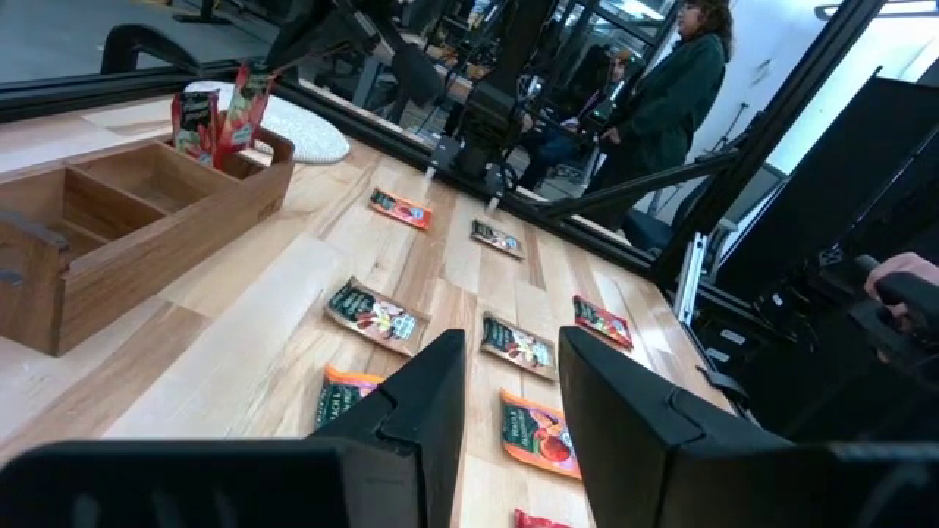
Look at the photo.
Could you work out how far sideways the hand needs to shift to line up with the red tea sachet near (194,109)? Reply in plain English.
Just about 22.1 cm left.
Checking: how far is the red tea sachet near (194,109) from my camera right now? Reply in plain English.
About 35.5 cm.
vertical offset of the red tea sachet near (194,109) from the tool axis in the end effector's frame? Reply in plain English.
4.8 cm up in the wrist view.
